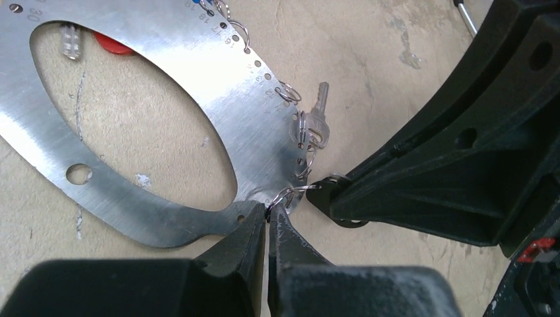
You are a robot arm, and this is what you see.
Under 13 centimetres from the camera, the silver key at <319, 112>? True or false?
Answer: false
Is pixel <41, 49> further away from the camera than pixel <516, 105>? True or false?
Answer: true
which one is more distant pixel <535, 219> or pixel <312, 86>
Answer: pixel <312, 86>
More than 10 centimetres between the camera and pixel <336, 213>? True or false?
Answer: true
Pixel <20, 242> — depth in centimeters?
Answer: around 10.7 centimetres
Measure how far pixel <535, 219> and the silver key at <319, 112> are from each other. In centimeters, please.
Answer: around 13.2 centimetres
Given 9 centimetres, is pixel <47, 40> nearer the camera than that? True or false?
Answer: false
